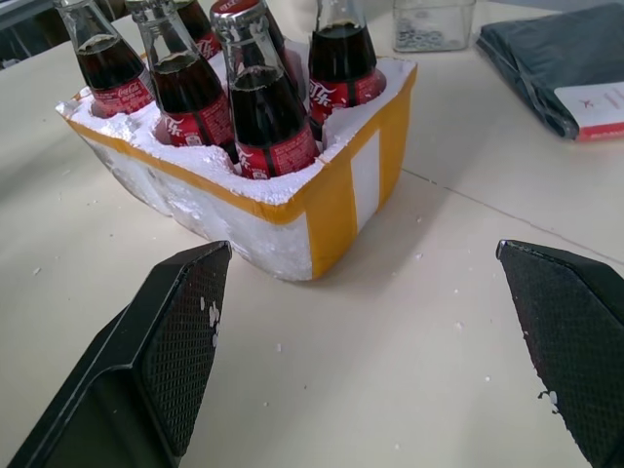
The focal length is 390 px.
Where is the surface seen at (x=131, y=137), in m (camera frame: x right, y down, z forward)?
(-0.127, -0.069, 0.277)

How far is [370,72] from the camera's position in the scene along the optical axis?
10.04 inches

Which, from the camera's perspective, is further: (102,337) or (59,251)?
(59,251)

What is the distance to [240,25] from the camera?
0.19 meters

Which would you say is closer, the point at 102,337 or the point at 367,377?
the point at 102,337

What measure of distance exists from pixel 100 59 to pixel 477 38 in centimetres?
44.5

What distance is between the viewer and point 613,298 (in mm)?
65

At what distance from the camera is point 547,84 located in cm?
38.4

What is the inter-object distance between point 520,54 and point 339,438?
1.415 ft

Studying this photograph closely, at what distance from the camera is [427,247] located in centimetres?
30.2

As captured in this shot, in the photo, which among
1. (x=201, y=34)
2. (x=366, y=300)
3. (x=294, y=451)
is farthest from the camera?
(x=201, y=34)

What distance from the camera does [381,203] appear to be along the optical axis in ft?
1.04

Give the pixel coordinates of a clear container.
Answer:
(429, 19)

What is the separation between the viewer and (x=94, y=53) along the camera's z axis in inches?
11.48

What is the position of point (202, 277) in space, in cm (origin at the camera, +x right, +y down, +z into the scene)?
(-2.2, 0.9, 8.1)

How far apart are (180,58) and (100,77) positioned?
95 millimetres

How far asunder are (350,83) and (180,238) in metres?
0.20

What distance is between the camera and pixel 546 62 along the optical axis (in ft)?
1.34

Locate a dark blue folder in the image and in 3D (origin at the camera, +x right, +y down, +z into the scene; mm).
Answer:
(560, 58), at (274, -189, 412)
